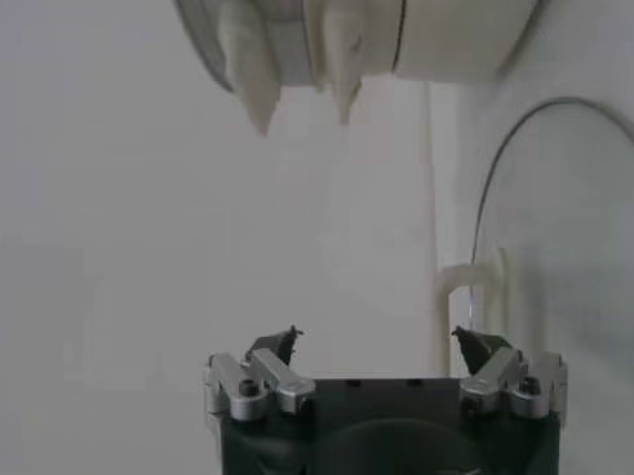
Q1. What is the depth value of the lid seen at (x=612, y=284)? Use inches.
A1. 7.7

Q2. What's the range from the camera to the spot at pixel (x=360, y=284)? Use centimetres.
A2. 57.5

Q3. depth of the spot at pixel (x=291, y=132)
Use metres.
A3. 0.605

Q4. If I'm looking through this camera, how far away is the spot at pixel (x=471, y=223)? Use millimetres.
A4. 419

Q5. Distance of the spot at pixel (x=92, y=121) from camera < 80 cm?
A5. yes

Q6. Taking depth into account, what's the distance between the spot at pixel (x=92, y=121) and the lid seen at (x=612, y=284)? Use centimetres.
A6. 63.8

